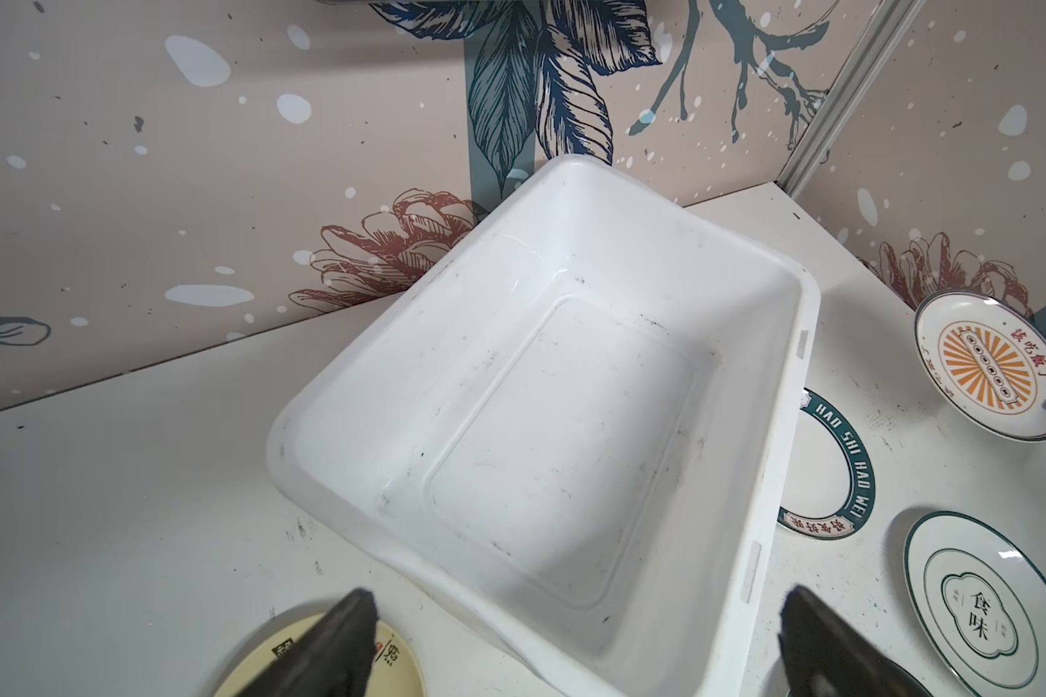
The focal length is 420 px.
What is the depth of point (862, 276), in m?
0.71
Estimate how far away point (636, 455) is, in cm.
45.4
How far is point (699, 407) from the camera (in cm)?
50.6
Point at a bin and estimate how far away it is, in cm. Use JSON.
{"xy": [564, 454], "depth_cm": 43.7}
